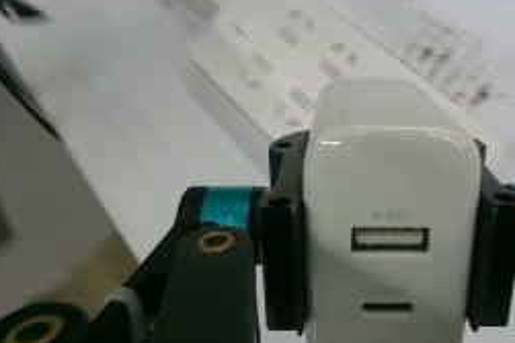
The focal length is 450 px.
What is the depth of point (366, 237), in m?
0.08
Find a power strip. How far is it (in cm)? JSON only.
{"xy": [275, 46], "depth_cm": 29.6}
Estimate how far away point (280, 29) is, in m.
0.30
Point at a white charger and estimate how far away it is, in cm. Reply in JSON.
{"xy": [390, 173], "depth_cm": 7.4}
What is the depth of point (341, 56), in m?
0.28
